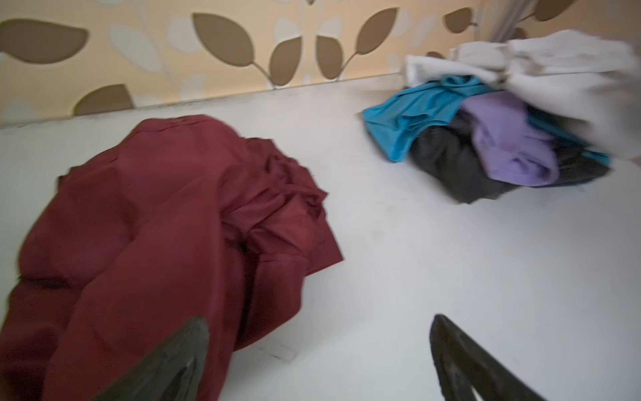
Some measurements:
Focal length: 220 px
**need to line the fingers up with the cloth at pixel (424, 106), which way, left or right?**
right

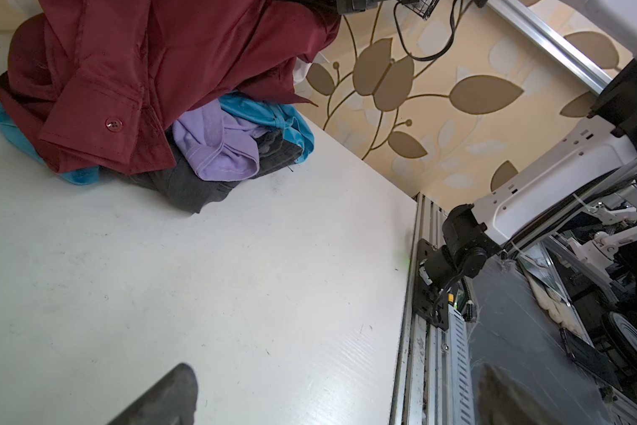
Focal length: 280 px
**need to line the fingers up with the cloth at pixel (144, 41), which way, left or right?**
left

